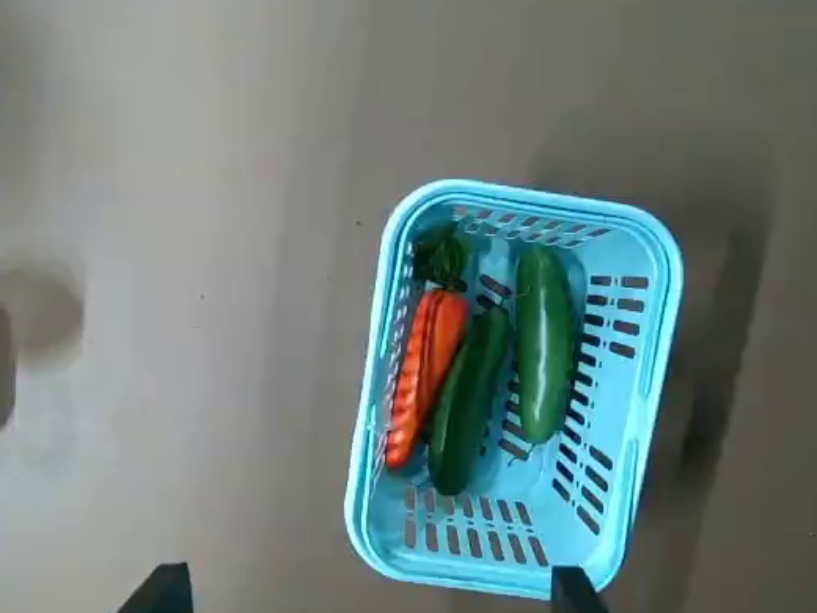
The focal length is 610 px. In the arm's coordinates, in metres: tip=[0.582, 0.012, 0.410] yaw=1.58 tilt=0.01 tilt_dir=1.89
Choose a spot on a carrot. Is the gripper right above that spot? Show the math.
Carrot: at (420, 371)
Spot straight below the gripper: (397, 374)
Offset right in the image ≈ 0.019 m
Offset up in the image ≈ 0.001 m
Image right, in the arm's axes = (cos(yaw), sin(yaw)) = (cos(1.58), sin(1.58)) = (-0.009, 1.000)
Image up, in the arm's axes = (-sin(yaw), cos(yaw)) = (-1.000, -0.009)
Move = offset right × image right + offset up × image up = 0.019 × (-0.009, 1.000) + 0.001 × (-1.000, -0.009) = (-0.001, 0.019) m
New position = tip + move = (0.582, 0.012) + (-0.001, 0.019) = (0.581, 0.031) m
Distance to move = √((-0.001)² + 0.019²) = 0.019 m
Lined up (within 0.02 m)? 0.019 < 0.02, so yes
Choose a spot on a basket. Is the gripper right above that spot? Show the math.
Basket: at (514, 384)
Spot straight below the gripper: (397, 374)
Offset right in the image ≈ 0.107 m
Offset up in the image ≈ -0.016 m
Image right, in the arm's axes = (cos(yaw), sin(yaw)) = (cos(1.58), sin(1.58)) = (-0.009, 1.000)
Image up, in the arm's axes = (-sin(yaw), cos(yaw)) = (-1.000, -0.009)
Move = offset right × image right + offset up × image up = 0.107 × (-0.009, 1.000) + (-0.016) × (-1.000, -0.009) = (0.015, 0.107) m
New position = tip + move = (0.582, 0.012) + (0.015, 0.107) = (0.597, 0.119) m
Distance to move = √(0.015² + 0.107²) = 0.108 m
Lined up (within 0.02 m)? 0.108 ≥ 0.02, so no
